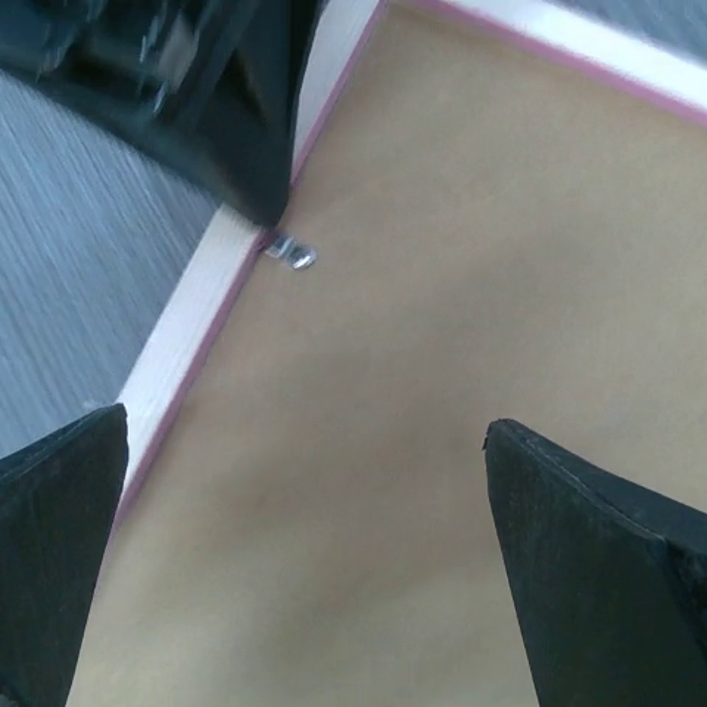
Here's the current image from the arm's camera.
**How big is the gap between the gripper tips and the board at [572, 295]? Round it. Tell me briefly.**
About 0.11 m.

